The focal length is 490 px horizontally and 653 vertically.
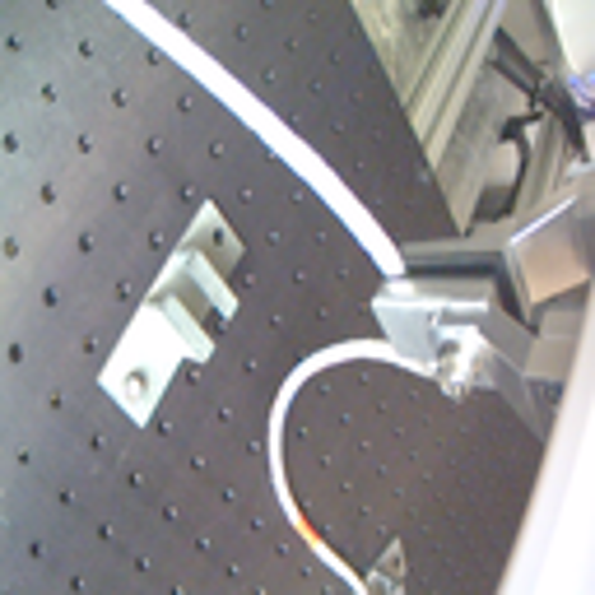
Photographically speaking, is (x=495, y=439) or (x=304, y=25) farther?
(x=495, y=439)

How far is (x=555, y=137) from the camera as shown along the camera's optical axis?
0.604 meters

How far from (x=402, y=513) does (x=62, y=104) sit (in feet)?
1.007

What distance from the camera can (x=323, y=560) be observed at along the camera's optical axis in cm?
30.2

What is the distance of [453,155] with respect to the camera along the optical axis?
60.8cm

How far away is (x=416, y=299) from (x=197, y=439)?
0.518 feet

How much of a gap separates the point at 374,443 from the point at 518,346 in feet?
0.796

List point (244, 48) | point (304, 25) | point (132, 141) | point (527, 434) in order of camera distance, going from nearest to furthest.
point (132, 141) → point (244, 48) → point (304, 25) → point (527, 434)

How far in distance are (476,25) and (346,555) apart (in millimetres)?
394

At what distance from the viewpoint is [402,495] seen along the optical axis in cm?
35.0

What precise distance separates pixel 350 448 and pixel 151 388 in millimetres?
145

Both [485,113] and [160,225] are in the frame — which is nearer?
[160,225]

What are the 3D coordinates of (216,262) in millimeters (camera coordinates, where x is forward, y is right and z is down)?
(249, -40, -13)

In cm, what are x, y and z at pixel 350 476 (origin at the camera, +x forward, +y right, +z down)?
(31.6, 3.8, 9.0)

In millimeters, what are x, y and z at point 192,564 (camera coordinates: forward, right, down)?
(245, -54, 109)

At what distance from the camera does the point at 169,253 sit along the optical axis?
0.236 meters

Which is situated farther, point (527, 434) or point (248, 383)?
point (527, 434)

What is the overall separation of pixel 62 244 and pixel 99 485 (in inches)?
3.43

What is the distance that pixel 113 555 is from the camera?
21.8 cm

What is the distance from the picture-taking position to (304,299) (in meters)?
0.289

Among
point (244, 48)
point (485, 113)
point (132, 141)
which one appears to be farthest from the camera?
point (485, 113)

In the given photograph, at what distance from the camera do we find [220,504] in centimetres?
25.6

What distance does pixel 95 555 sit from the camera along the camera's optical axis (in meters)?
0.213
